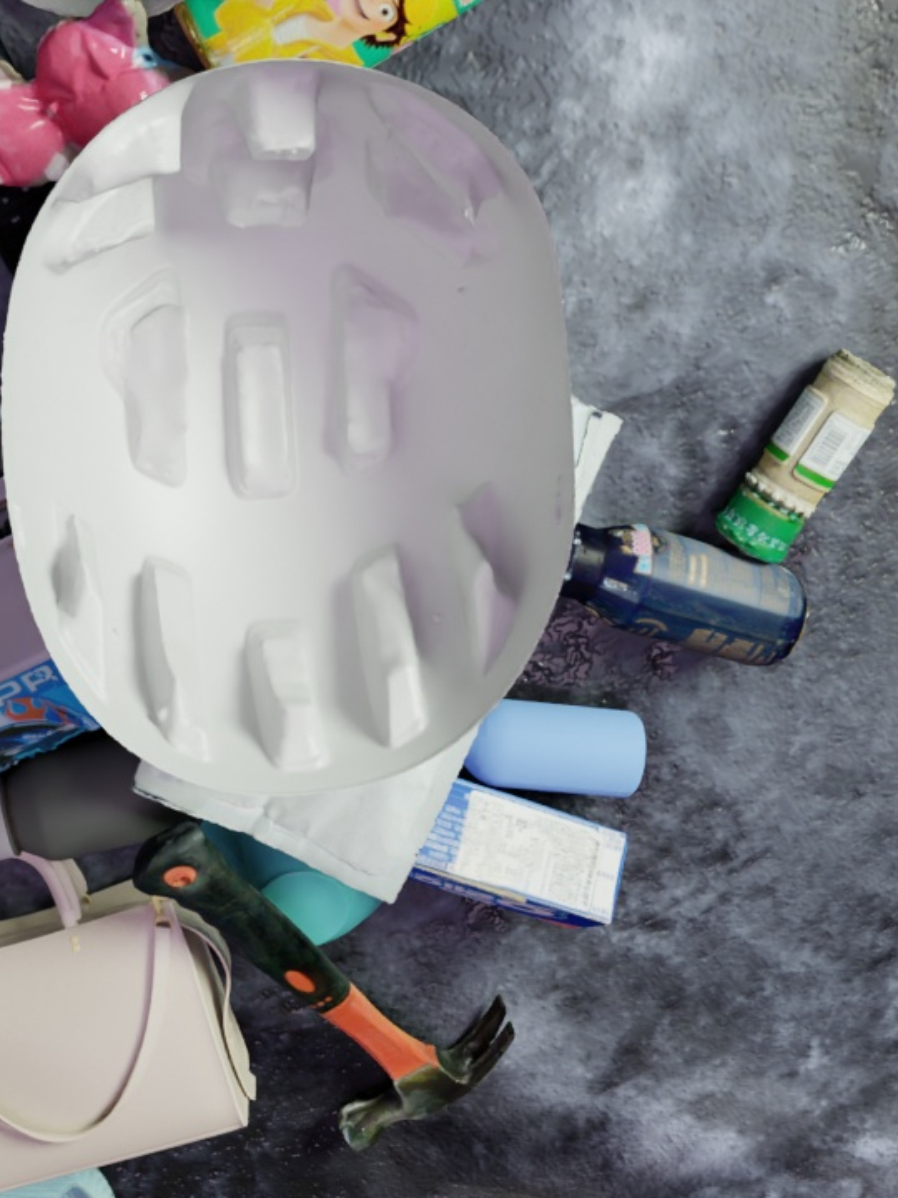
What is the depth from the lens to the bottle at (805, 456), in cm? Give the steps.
Edge pixels: (869, 363), (740, 552)
Real size across the line of sight ≈ 11.6 cm
Size in the image = √((869 − 740)² + (552 − 363)²) = 229 px
Focal length ≈ 1530 px
Distance from the camera = focal length × real size / size in the image = 1530 × 11.6 / 229 = 77.5 cm
